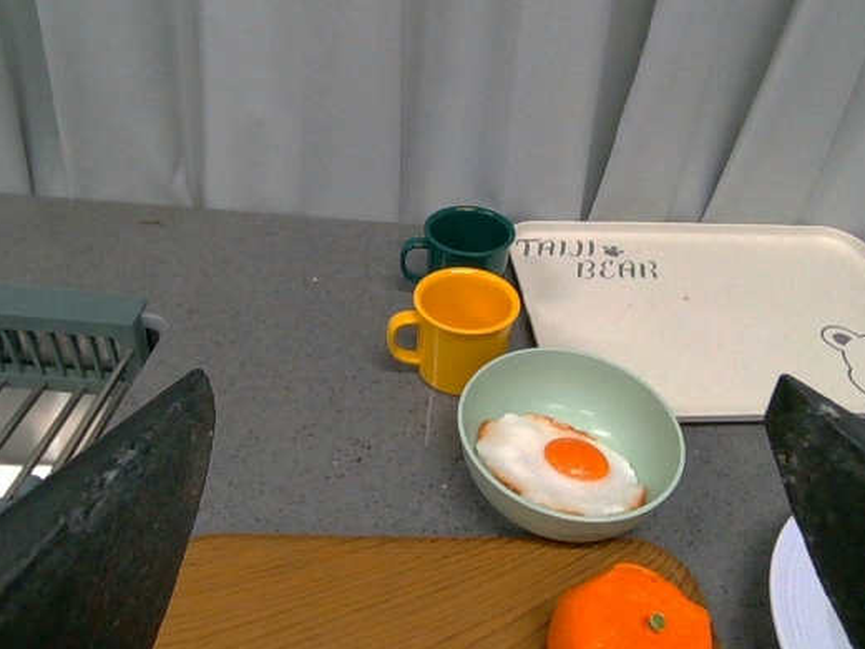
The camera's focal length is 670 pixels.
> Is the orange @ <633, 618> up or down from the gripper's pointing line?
down
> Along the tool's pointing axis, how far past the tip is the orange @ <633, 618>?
0.09 m
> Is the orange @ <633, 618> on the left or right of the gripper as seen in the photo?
right
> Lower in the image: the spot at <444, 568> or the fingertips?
the spot at <444, 568>
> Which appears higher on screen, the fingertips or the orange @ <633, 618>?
the fingertips
